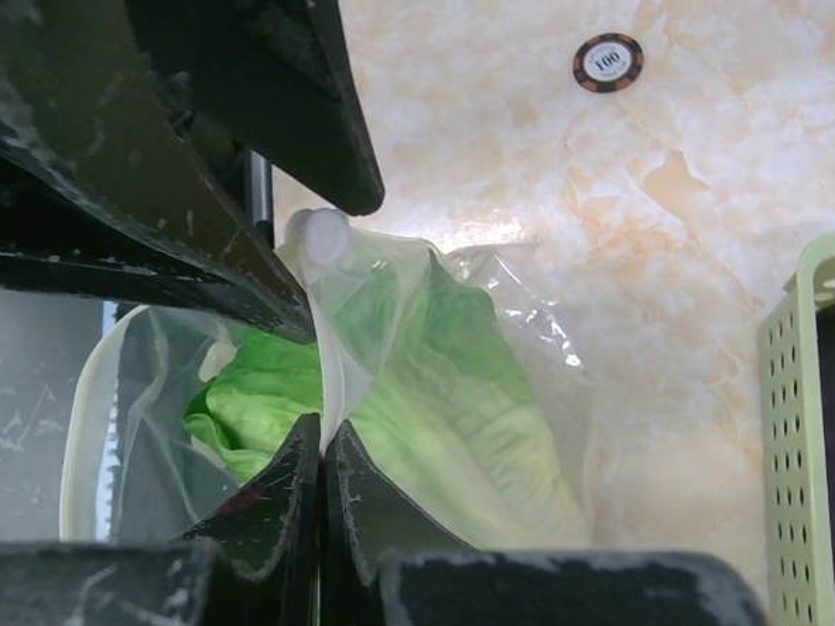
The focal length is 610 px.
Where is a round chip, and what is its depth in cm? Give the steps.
Position in the image: (608, 60)
Opposite edges: (574, 62), (643, 62)
Apparent size = 643 - 574 = 69 px
Actual size ≈ 3.9 cm
Distance = focal length × actual size / apparent size = 610 × 3.9 / 69 = 34.5 cm
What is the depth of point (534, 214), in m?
0.36
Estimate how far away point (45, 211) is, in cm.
11.4
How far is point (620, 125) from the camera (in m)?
0.36
